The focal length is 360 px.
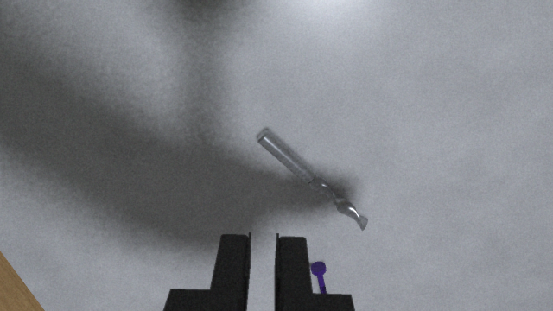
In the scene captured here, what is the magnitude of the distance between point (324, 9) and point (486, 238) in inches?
6.67

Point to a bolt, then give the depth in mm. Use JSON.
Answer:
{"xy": [319, 270], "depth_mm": 222}

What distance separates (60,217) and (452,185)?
22.8 centimetres

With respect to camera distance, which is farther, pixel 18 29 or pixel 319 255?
pixel 319 255

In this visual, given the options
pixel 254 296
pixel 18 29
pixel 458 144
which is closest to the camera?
pixel 18 29

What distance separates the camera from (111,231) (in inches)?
8.62

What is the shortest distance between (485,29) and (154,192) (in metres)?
0.190

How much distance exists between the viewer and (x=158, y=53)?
0.174 meters

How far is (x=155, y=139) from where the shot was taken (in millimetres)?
193

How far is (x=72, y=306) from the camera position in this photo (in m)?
0.245

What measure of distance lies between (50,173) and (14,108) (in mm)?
39

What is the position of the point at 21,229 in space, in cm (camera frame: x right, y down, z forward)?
(-15.4, 4.4, 21.8)

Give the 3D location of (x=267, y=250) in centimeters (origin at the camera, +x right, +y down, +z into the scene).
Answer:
(-0.6, 5.9, 22.5)

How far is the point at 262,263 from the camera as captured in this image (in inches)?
9.05

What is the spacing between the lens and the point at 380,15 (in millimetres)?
167

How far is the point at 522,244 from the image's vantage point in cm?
22.4

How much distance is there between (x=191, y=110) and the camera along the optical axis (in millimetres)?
186

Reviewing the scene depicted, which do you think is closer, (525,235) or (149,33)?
(149,33)
